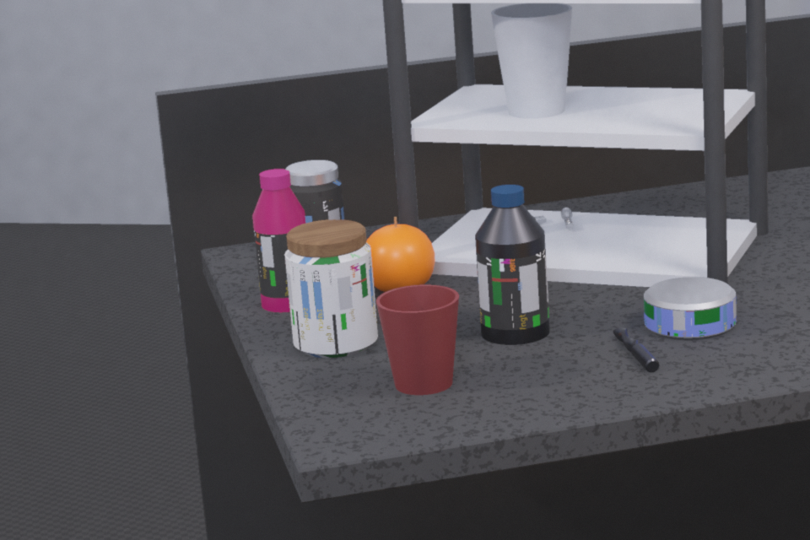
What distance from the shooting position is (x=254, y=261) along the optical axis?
6.745ft

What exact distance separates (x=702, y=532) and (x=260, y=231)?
1.040m

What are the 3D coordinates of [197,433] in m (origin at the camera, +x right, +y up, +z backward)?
(-0.266, -0.210, -2.437)

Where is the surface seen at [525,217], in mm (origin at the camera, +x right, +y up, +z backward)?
(110, 48, -1740)

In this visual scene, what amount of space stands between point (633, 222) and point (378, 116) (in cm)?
44.8

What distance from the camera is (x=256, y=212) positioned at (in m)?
1.875

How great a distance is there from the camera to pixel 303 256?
1736 millimetres

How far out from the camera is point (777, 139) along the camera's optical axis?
250.0cm

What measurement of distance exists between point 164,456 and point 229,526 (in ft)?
4.740

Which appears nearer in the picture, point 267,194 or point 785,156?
point 267,194

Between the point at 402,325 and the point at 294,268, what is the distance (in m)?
0.157

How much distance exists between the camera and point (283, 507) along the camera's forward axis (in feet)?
8.184

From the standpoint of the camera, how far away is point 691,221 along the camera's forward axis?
6.675 feet

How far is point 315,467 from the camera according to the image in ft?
5.017

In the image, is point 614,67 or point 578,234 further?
point 614,67

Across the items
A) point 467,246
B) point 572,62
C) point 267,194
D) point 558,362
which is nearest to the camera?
point 558,362

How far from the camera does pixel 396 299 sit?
1684 millimetres
